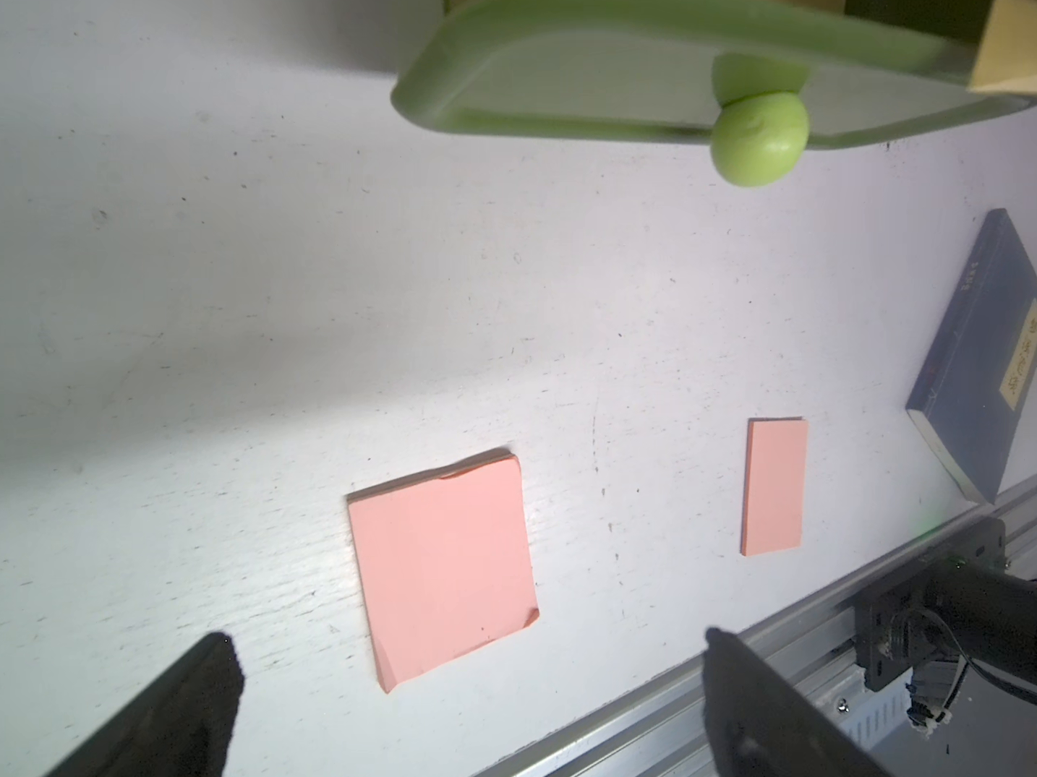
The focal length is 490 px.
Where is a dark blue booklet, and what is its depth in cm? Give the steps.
Pixel: (965, 404)
Edges: (946, 468), (1018, 237)
Apparent size = √((1018 - 946)² + (468 - 237)²) = 242 px
Actual size ≈ 19.6 cm
Depth = focal length · actual size / apparent size = 490 · 19.6 / 242 = 39.7 cm
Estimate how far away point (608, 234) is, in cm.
24.2
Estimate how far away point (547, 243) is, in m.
0.228
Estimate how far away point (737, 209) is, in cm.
27.8
